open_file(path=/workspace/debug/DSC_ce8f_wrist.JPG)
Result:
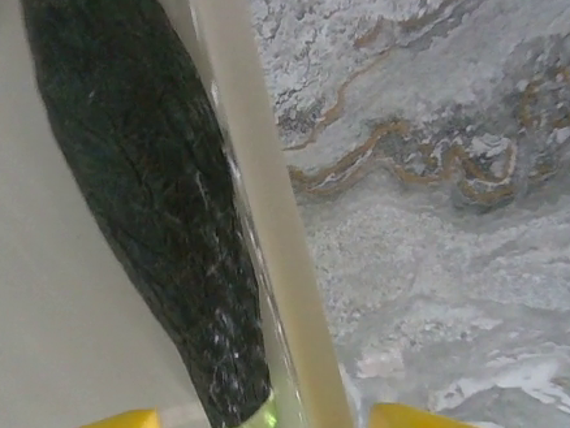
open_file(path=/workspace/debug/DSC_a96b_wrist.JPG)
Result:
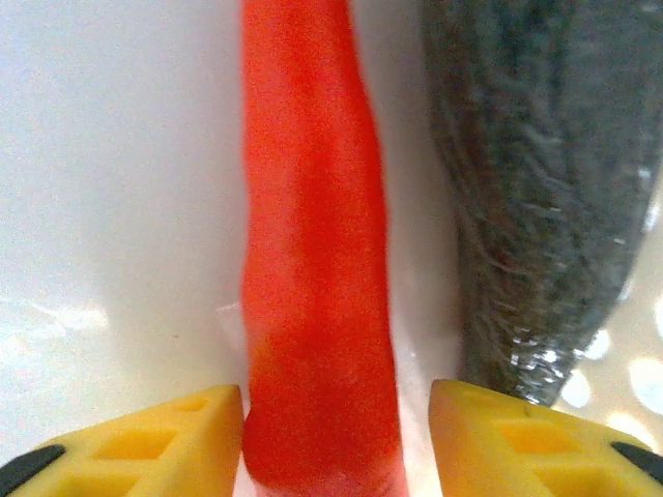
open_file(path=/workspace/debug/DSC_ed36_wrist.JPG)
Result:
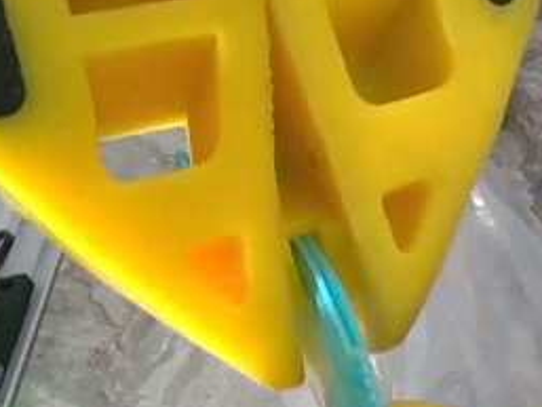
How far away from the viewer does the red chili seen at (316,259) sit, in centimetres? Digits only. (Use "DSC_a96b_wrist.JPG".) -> 7.1
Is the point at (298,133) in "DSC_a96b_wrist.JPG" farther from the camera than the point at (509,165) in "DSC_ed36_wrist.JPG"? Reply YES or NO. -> NO
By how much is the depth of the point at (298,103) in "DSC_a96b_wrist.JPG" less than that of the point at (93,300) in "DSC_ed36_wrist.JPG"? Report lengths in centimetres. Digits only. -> 51.6
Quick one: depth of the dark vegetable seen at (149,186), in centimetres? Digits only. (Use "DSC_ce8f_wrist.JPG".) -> 11.9
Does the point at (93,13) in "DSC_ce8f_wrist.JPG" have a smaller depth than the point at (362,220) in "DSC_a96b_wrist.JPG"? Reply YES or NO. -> NO
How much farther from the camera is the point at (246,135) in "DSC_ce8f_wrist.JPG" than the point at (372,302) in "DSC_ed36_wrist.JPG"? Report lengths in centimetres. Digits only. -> 7.5
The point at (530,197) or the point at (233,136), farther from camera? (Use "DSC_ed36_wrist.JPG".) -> point at (530,197)
